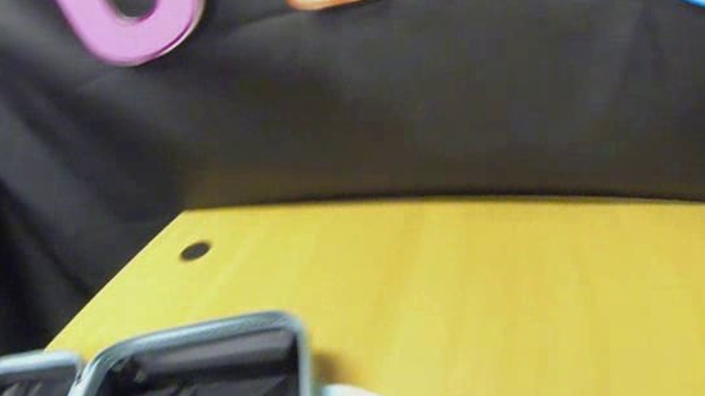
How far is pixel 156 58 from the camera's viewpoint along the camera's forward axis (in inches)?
20.71

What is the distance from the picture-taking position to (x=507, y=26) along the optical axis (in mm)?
431

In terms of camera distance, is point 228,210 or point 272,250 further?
point 228,210

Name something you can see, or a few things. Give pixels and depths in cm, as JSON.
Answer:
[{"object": "yellow table", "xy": [551, 328], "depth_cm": 33.6}]

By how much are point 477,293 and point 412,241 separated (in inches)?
5.08

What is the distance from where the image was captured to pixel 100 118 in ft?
1.955

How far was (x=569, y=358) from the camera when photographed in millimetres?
302

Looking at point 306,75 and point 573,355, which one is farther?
point 306,75

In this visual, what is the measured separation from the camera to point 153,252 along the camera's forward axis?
61.9 cm

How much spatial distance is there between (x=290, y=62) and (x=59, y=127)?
1.516 feet

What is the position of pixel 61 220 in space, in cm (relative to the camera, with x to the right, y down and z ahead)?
(-61.3, 2.2, 72.3)

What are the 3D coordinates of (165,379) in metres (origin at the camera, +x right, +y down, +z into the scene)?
(-0.172, 0.187, 0.317)

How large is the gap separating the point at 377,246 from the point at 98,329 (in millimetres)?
396

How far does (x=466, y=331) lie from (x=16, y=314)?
0.904 metres

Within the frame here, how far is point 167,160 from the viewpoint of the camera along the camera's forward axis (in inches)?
24.59

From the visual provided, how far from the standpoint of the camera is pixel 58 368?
11.64 inches

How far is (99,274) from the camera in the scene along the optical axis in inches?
30.79

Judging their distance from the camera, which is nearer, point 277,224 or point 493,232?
point 493,232
